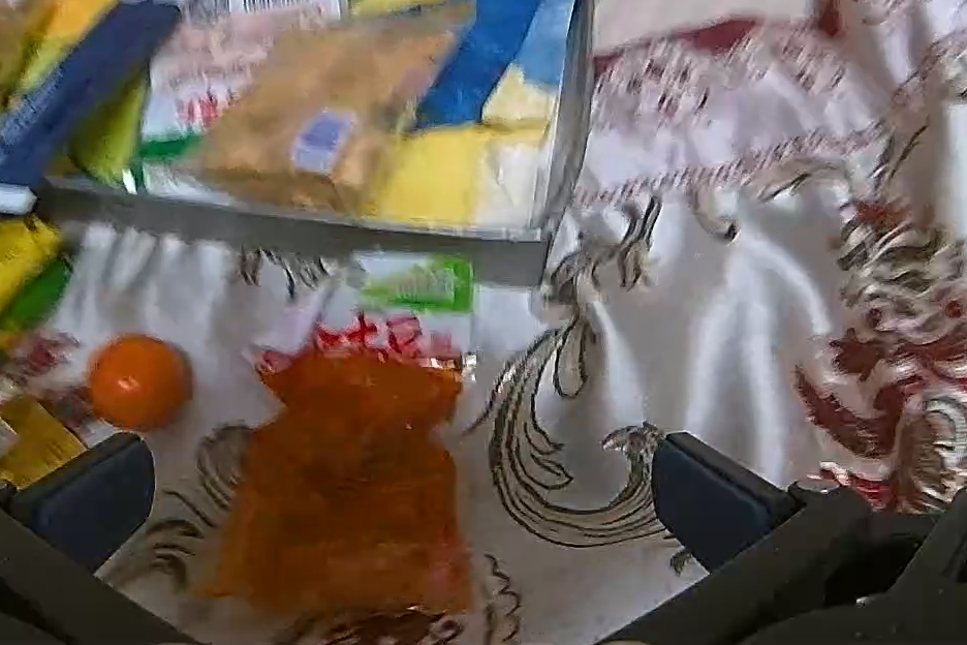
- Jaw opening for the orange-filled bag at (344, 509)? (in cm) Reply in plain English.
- Side to side, the width of the orange-filled bag at (344, 509) is about 6.3 cm.
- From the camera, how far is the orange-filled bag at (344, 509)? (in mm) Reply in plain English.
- The orange-filled bag at (344, 509) sits 204 mm from the camera.
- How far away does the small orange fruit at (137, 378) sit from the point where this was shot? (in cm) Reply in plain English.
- The distance from the camera to the small orange fruit at (137, 378) is 24.2 cm.
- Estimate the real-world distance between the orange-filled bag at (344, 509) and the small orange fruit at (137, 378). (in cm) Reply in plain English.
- The distance from the orange-filled bag at (344, 509) to the small orange fruit at (137, 378) is 8.6 cm.
